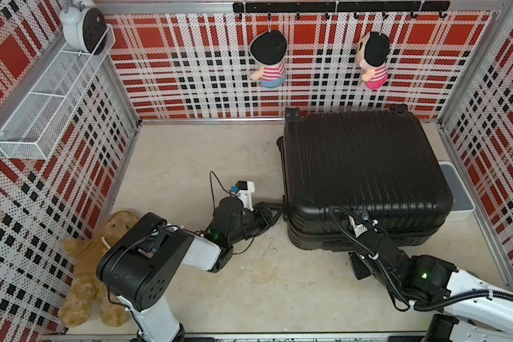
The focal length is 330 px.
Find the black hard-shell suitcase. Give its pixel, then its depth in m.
(360, 160), 0.863 m
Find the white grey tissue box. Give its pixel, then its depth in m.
(463, 205), 0.949 m
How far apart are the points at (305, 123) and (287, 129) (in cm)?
5.3
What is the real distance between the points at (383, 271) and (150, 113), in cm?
102.6
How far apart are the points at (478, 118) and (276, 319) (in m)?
0.896
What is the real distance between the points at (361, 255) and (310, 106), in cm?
77.1
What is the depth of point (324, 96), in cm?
123.1
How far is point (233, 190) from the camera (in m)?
0.864
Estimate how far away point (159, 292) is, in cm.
49.6
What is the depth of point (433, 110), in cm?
125.0
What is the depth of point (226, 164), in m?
1.118
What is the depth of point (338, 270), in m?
0.874
